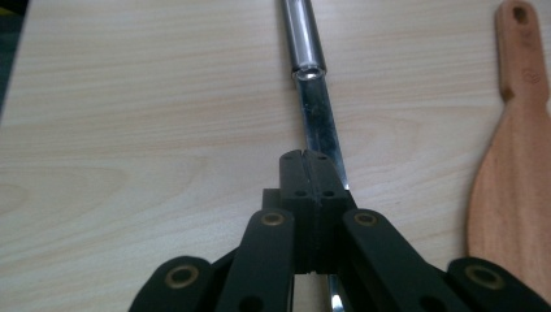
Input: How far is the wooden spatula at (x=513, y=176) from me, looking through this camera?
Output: The wooden spatula at (x=513, y=176) sits 144 millimetres from the camera.
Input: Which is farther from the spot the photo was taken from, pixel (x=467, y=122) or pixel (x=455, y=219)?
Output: Between pixel (x=467, y=122) and pixel (x=455, y=219), the one lying at greater depth is pixel (x=467, y=122).
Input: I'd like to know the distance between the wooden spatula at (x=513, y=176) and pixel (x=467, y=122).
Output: The 3D distance between the wooden spatula at (x=513, y=176) and pixel (x=467, y=122) comes to 38 millimetres.
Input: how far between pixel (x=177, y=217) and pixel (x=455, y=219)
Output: A string stretched from pixel (x=177, y=217) to pixel (x=455, y=219) would measure 139 millimetres.
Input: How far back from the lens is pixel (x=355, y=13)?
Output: The depth of pixel (x=355, y=13) is 203 millimetres.
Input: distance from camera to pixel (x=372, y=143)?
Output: Pixel (x=372, y=143) lies at roughly 158 millimetres from the camera.
